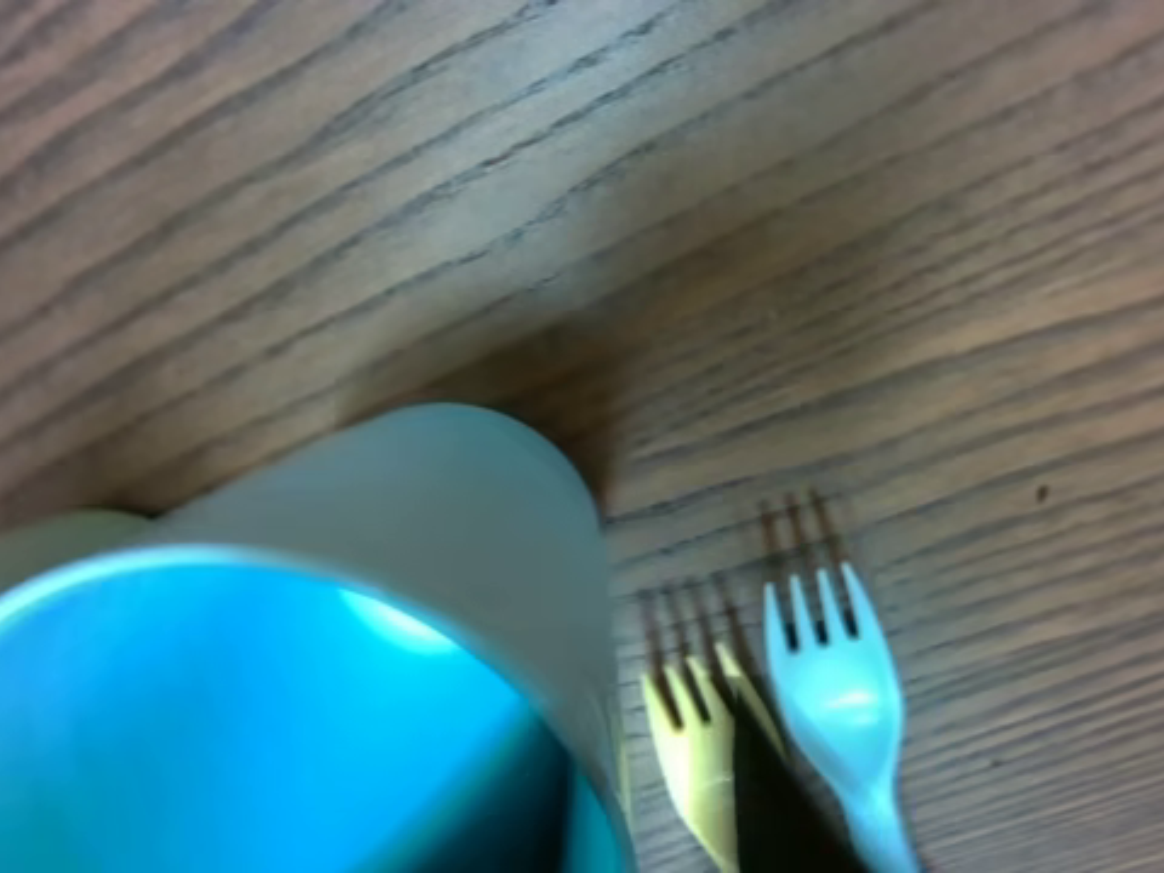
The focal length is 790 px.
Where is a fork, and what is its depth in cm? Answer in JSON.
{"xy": [835, 677], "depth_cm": 15.9}
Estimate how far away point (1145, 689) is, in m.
0.165
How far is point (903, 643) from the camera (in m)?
0.163
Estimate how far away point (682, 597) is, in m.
0.161
